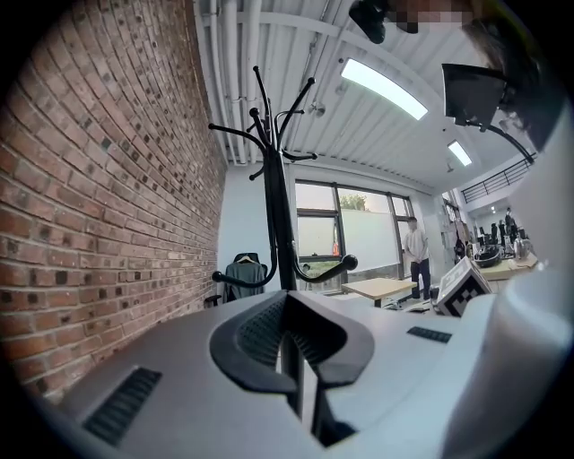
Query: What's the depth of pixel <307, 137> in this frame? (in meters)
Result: 1.96
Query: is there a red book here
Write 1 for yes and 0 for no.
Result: 0
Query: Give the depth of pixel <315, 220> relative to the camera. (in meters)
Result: 2.52
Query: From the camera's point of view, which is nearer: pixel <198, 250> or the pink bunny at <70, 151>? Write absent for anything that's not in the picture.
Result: absent
